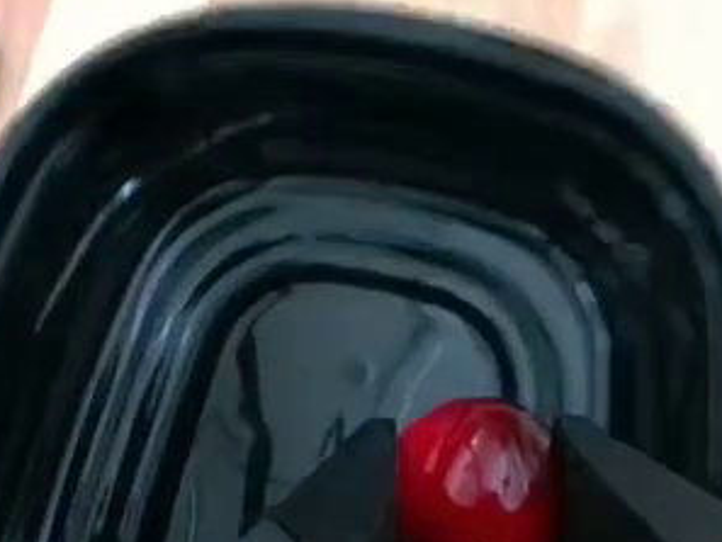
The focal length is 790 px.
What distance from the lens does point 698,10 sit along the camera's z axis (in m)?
0.208

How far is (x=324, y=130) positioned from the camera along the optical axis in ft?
0.574

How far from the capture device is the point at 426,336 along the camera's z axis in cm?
18.7

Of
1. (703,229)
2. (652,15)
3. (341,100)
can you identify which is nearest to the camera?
(703,229)

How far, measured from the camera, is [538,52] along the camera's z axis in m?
0.152

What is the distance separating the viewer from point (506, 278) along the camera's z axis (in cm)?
18.3

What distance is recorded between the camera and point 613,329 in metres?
0.176

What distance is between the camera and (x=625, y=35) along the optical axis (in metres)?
0.207

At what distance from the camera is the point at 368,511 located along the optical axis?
0.074 meters

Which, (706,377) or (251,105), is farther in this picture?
(251,105)

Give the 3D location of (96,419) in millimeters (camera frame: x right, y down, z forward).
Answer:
(-61, 34, 183)

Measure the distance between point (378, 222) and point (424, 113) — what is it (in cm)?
3.0

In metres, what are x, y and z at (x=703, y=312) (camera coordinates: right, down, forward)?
(0.066, 0.008, 0.149)

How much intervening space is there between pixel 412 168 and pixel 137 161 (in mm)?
61

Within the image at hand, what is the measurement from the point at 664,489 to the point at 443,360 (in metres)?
0.109

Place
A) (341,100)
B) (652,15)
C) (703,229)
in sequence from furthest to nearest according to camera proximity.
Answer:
(652,15) > (341,100) > (703,229)

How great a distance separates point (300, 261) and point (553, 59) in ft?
0.244

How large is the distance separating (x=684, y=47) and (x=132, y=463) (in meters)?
0.173

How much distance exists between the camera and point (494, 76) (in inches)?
6.09

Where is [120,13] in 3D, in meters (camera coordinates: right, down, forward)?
(-0.064, -0.069, 0.217)

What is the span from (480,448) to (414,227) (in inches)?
3.79

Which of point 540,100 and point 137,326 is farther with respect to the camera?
point 137,326

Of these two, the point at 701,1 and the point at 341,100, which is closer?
the point at 341,100
